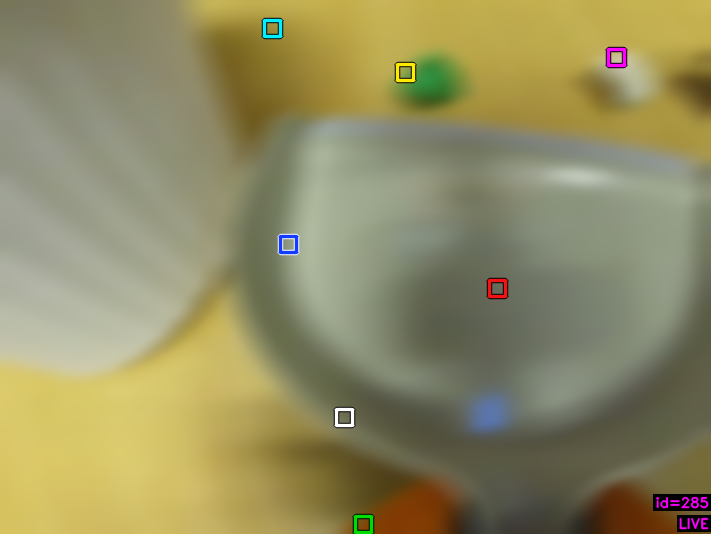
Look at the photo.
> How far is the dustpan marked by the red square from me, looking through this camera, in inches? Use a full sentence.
The dustpan marked by the red square sits 6.0 inches from the camera.
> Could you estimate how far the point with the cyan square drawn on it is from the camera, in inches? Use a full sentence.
The picture puts the point with the cyan square drawn on it at a depth of 11.4 inches.
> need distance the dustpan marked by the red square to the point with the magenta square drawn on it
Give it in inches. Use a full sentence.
The actual distance between the dustpan marked by the red square and the point with the magenta square drawn on it is close to 6.9 inches.
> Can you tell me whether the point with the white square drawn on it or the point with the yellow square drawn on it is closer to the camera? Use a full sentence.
Of the two, the point with the white square drawn on it and the point with the yellow square drawn on it, the one nearest the camera is the point with the white square drawn on it.
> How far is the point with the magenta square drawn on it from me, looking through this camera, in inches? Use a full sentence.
From the viewpoint of this photo, the point with the magenta square drawn on it is 8.0 inches away.
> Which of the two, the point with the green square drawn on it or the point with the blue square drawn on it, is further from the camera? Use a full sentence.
Between the point with the green square drawn on it and the point with the blue square drawn on it, the greater distance from the camera belongs to the point with the blue square drawn on it.
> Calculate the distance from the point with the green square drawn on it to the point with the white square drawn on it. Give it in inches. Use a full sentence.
As the crow flies, the point with the green square drawn on it to the point with the white square drawn on it is 1.4 inches.
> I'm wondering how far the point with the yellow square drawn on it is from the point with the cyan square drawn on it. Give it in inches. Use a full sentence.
The segment joining the point with the cyan square drawn on it and the point with the yellow square drawn on it has a length of 4.7 inches.
